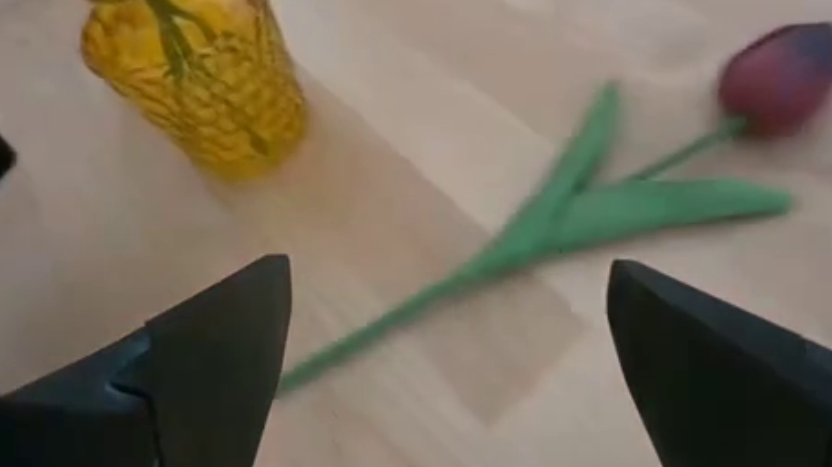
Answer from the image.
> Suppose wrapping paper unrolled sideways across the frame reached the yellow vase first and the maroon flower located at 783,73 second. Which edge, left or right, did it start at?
Left
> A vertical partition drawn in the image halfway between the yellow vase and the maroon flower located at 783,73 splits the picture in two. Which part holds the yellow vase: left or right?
Left
